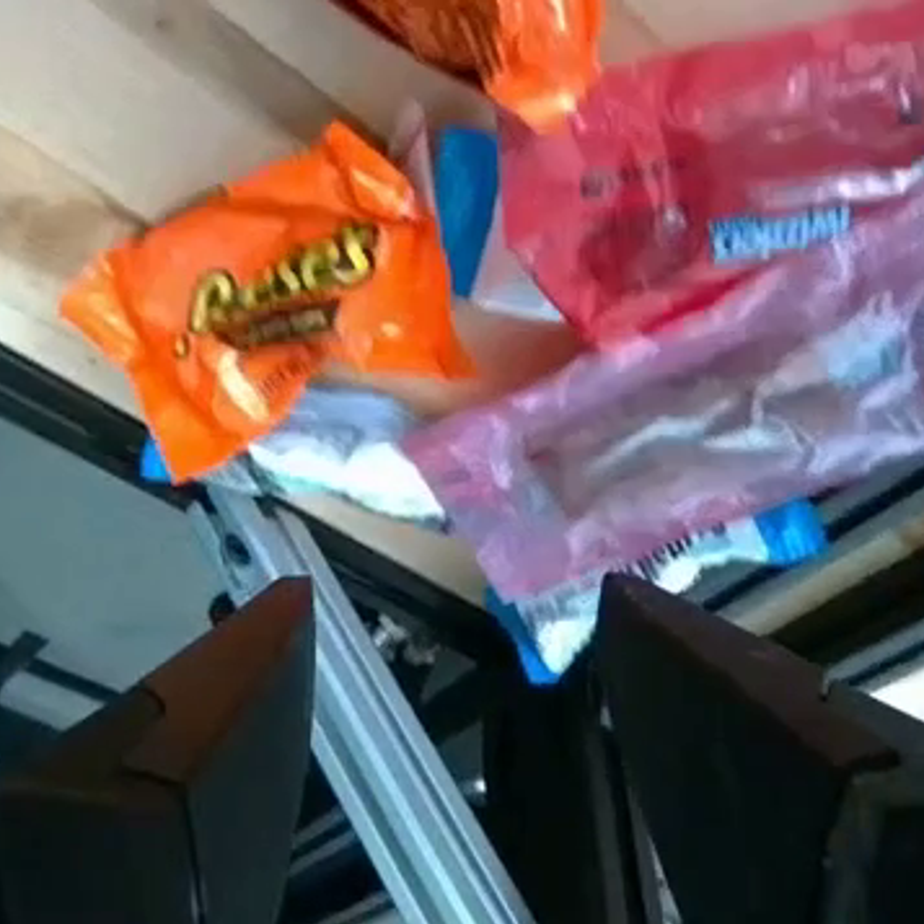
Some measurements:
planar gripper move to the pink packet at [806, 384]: right 7.1 cm / up 1.4 cm
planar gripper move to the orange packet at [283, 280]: left 3.0 cm / up 3.4 cm
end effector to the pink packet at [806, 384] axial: 6.3 cm
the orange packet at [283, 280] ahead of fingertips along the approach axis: 6.2 cm
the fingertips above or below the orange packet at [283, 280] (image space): below
